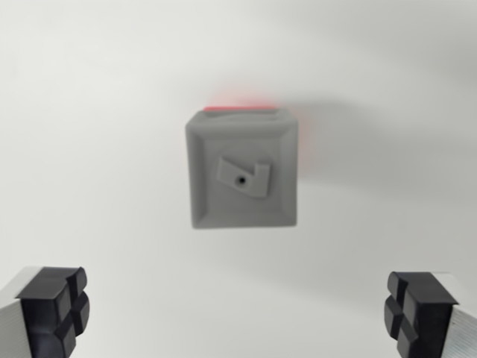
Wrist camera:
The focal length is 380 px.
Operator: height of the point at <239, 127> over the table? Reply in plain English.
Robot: Its height is 4.0 in.
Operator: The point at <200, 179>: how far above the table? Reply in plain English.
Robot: It's 4.0 in up.
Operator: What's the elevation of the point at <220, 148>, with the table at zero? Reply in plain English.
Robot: It's 4.0 in up.
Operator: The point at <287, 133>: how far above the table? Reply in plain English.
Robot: Its height is 4.0 in.
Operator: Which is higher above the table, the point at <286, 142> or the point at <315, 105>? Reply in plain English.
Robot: It's the point at <286, 142>.
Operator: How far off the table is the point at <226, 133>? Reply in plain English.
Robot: Its height is 4.0 in.
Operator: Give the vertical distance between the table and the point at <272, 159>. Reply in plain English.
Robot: It's 3.9 in up.
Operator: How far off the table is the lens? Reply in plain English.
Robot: It's 11.1 in up.
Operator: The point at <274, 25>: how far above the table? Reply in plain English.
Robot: It's 0.0 in up.
